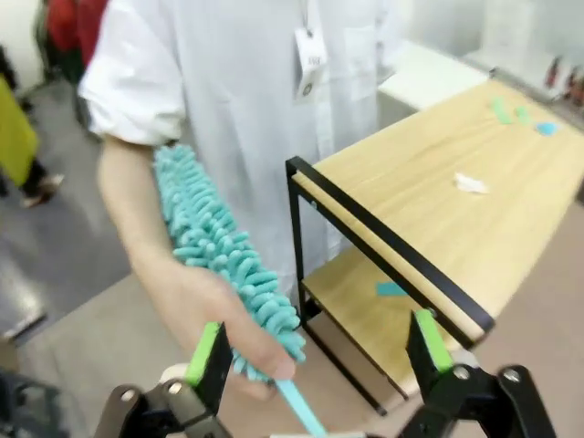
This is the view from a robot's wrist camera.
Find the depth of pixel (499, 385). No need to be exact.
The depth is 81 mm.

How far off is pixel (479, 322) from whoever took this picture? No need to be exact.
I'd say 184 mm.

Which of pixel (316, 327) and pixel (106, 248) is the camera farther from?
Pixel (106, 248).

